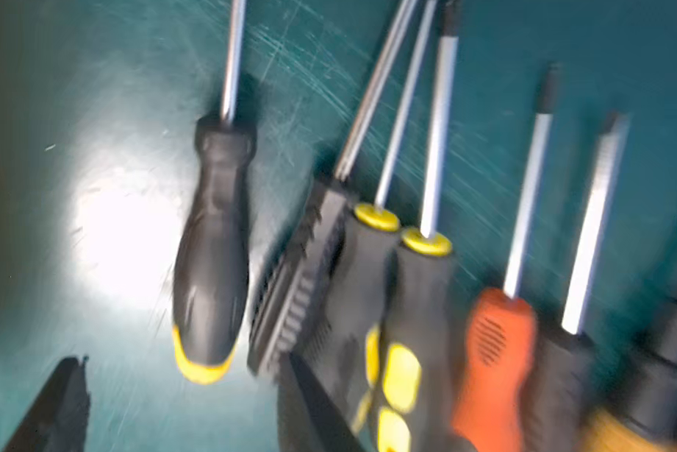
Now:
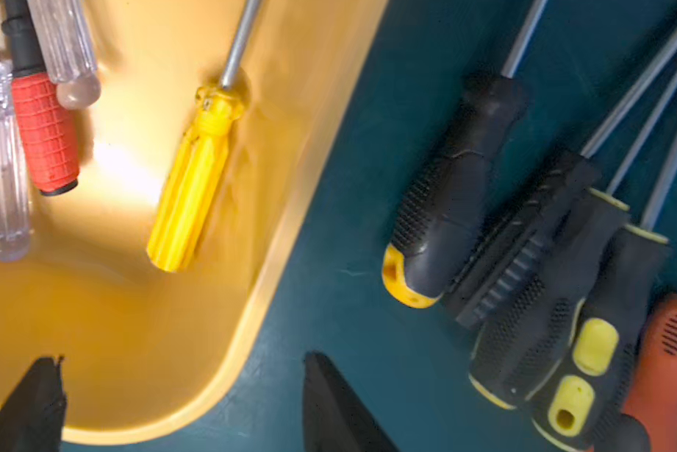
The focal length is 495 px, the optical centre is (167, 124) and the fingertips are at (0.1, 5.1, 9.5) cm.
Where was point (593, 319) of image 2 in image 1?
[394, 346]
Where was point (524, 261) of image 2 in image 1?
[300, 308]
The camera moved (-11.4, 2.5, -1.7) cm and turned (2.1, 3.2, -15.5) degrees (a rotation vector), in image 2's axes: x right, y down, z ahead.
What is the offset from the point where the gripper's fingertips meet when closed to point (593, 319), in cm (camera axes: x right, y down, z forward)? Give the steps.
Match in image 1: (394, 346)
Lens distortion: small
Corrected for the turn = (394, 346) rotated by (-2.1, -3.2, 15.5) degrees = (296, 412)
Shift in x = 296 - 593 = -297 px
Pixels from centre = 296 - 167 = 129 px
Depth = (focal length · move right - pixels from centre · move ahead) / shift = (495 · (-11.4) - 129 · (-1.7)) / (-297) = (-5643 - (-219.3)) / (-297) = -5423.7 / (-297) = 18.3 cm
Right of the camera ≈ 15.8 cm
Down from the camera ≈ 6.7 cm
Offset = (right, down, depth) - fingertips = (15.8, 6.7, 18.3) - (0.1, 5.1, 9.5) = (15.7, 1.6, 8.8) cm
If I closed now, would that point be between the fingertips? no
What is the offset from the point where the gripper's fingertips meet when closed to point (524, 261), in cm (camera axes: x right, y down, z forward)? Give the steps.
Match in image 1: (300, 308)
Lens distortion: small
Corrected for the turn = (300, 308) rotated by (-2.1, -3.2, 15.5) degrees = (217, 352)
Shift in x = 217 - 524 = -307 px
Pixels from centre = 217 - 167 = 50 px
Depth = (focal length · move right - pixels from centre · move ahead) / shift = (495 · (-11.4) - 50 · (-1.7)) / (-307) = (-5643 - (-85)) / (-307) = -5558 / (-307) = 18.1 cm
Right of the camera ≈ 13.1 cm
Down from the camera ≈ 4.7 cm
Offset = (right, down, depth) - fingertips = (13.1, 4.7, 18.1) - (0.1, 5.1, 9.5) = (13.0, -0.4, 8.6) cm
If I closed now, would that point be between the fingertips? no
